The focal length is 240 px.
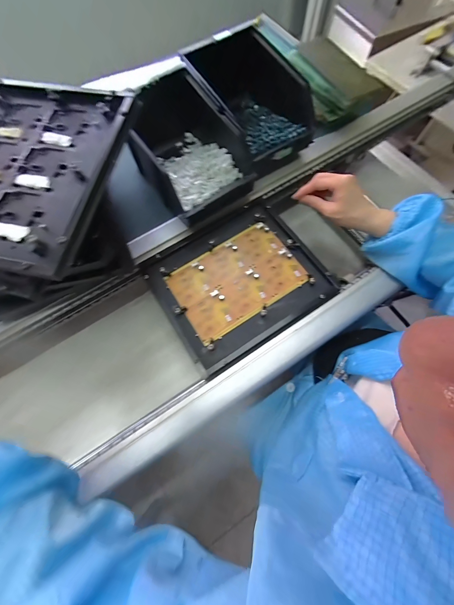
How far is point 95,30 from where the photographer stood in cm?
79.1

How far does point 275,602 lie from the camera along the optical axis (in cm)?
13.8

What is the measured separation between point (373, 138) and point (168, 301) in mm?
584

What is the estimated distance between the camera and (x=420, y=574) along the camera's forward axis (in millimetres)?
121

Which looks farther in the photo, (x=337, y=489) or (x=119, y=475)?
(x=119, y=475)

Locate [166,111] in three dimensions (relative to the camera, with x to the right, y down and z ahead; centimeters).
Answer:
(-12.8, -40.5, 50.7)

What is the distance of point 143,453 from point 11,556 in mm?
142

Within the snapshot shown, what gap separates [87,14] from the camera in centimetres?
76.5

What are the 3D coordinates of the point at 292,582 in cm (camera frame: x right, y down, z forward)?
(4.1, 17.4, 14.8)

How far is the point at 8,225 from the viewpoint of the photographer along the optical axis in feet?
0.89

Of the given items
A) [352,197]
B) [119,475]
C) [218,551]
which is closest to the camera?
[119,475]

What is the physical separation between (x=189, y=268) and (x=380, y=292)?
32.5cm

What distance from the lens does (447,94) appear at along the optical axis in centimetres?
56.6

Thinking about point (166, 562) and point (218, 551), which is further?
point (218, 551)

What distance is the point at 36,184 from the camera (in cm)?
28.8

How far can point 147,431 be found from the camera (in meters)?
0.34

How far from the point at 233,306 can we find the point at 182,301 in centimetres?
8.9

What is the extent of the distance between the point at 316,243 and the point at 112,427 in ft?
1.86

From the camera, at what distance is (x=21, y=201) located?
0.28m

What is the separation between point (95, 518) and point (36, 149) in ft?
1.47

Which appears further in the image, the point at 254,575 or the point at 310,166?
the point at 310,166

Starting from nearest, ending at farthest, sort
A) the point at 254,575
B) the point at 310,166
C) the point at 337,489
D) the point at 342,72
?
the point at 254,575 < the point at 337,489 < the point at 310,166 < the point at 342,72

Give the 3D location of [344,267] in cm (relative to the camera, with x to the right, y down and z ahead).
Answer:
(25.7, -7.7, 52.3)
